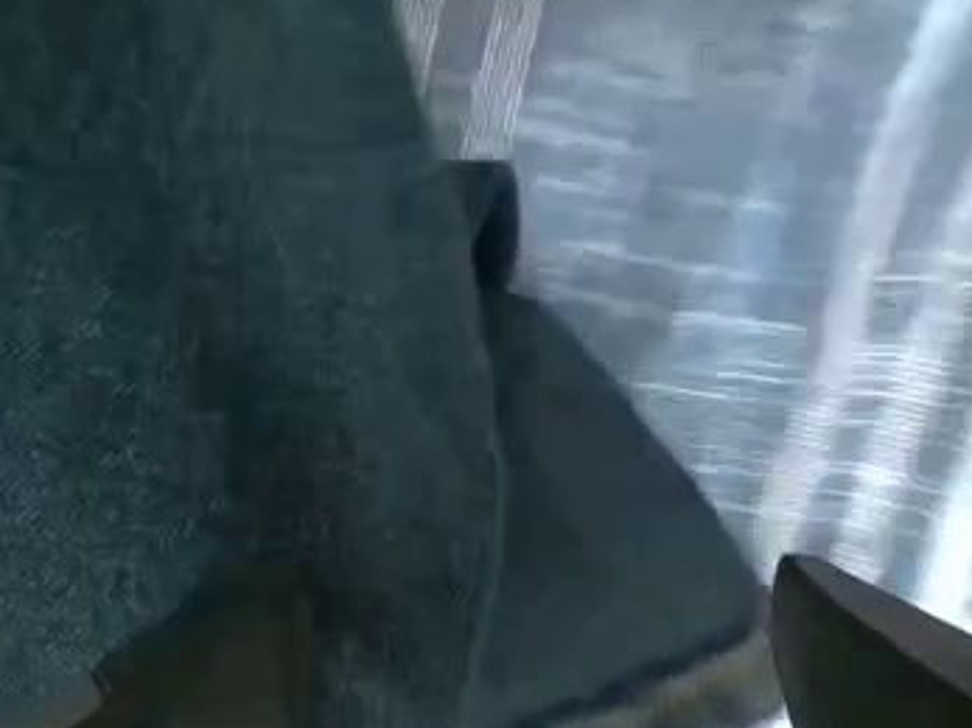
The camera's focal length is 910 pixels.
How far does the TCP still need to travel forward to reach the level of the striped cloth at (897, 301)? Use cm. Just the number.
6.8
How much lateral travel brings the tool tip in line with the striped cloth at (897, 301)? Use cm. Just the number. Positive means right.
+7.0
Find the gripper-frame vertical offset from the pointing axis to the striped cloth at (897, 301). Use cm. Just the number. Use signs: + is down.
-2.2
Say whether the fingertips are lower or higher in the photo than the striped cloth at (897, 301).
lower
